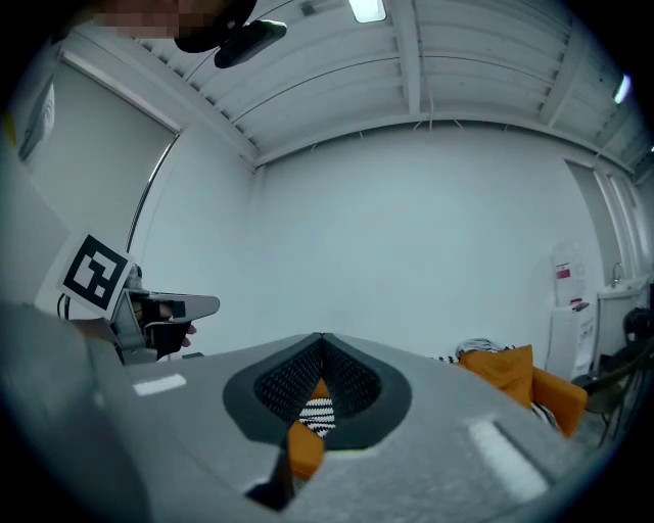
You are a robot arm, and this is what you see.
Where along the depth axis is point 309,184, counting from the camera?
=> 147.7 centimetres
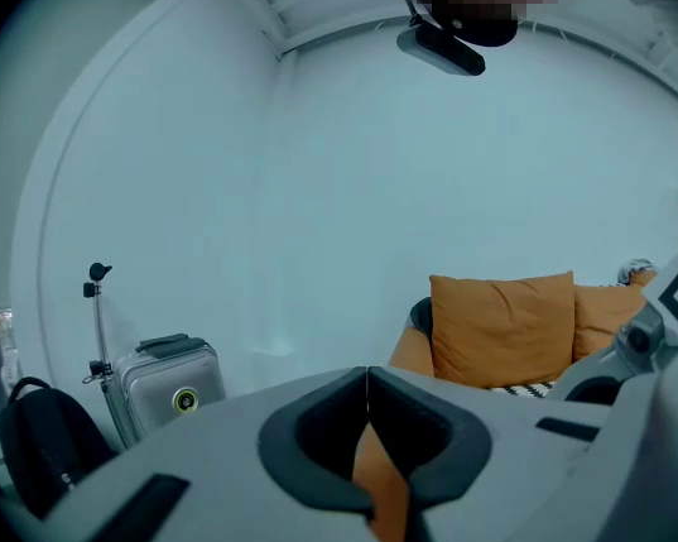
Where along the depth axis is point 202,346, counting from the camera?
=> 52.9 centimetres
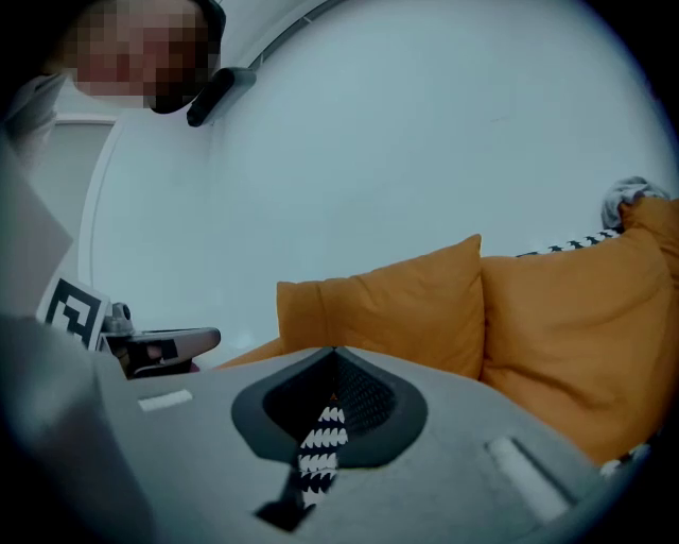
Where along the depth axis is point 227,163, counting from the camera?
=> 100.1 centimetres
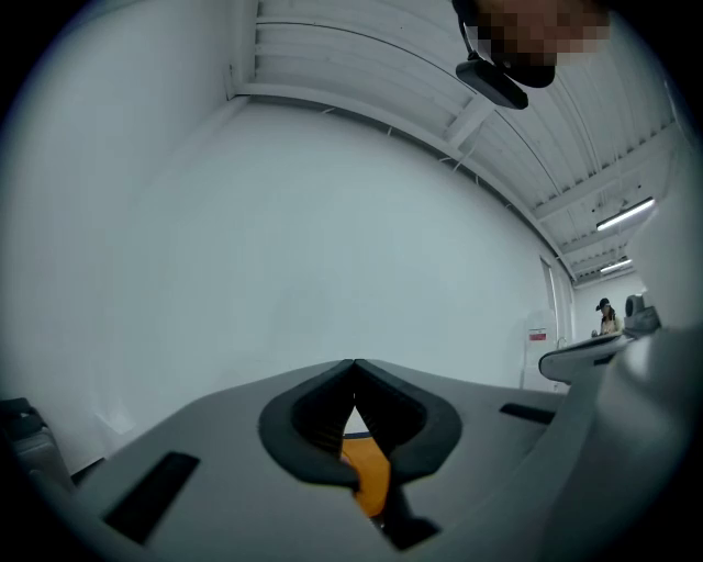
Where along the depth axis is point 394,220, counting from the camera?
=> 89.0 centimetres
